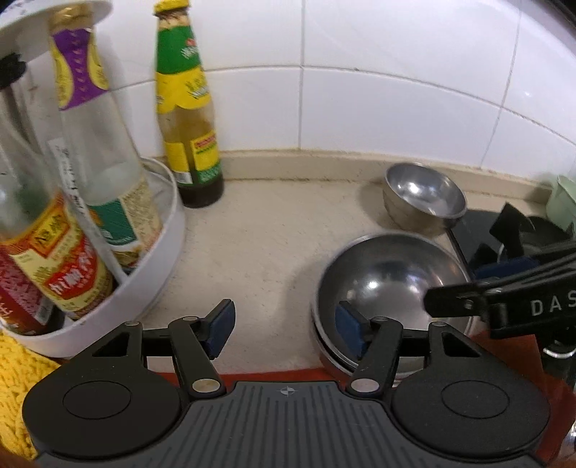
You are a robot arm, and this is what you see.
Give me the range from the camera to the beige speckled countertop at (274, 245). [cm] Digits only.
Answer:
30.0
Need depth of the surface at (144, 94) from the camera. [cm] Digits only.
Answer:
29.1
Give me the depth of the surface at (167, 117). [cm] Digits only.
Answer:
24.4
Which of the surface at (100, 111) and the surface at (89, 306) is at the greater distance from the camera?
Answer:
surface at (89, 306)
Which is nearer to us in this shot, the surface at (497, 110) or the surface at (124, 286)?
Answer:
surface at (124, 286)
